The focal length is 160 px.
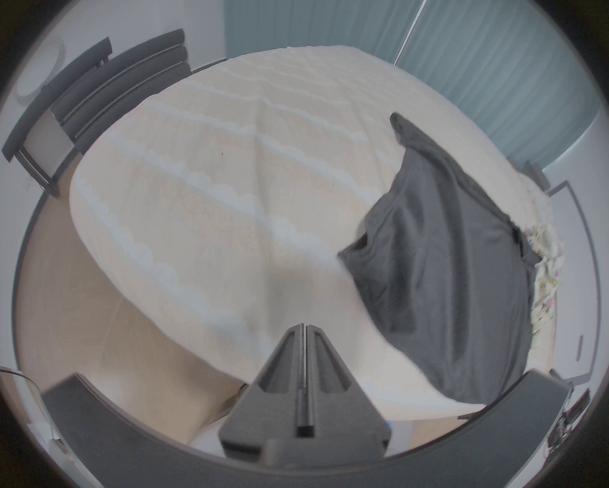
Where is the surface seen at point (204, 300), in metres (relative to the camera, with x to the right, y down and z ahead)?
(-0.067, 0.038, 0.097)

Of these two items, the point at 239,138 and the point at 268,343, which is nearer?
the point at 268,343

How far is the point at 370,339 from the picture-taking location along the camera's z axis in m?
0.104

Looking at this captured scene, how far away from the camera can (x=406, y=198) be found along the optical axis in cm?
15.0

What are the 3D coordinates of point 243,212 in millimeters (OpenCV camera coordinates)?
(-46, -23, 119)

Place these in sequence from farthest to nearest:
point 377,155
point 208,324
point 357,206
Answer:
point 377,155, point 357,206, point 208,324

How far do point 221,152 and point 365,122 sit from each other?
0.650 feet

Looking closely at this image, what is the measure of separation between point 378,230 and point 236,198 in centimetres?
11.9

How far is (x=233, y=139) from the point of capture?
0.143 metres

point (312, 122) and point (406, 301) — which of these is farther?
point (312, 122)

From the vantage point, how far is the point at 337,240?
4.92 inches

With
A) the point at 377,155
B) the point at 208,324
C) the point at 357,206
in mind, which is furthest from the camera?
the point at 377,155

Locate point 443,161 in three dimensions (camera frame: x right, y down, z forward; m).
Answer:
(0.200, -0.117, 0.175)

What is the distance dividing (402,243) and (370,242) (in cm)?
3.3

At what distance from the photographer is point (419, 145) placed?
18.5 centimetres

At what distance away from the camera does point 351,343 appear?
102mm

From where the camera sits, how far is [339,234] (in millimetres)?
127

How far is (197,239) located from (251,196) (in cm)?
5.3

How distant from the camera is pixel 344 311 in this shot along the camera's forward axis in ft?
0.355

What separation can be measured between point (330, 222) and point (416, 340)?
121 mm

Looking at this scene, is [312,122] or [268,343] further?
[312,122]

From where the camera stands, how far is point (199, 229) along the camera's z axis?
0.110 meters

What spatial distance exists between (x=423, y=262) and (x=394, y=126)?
213 mm
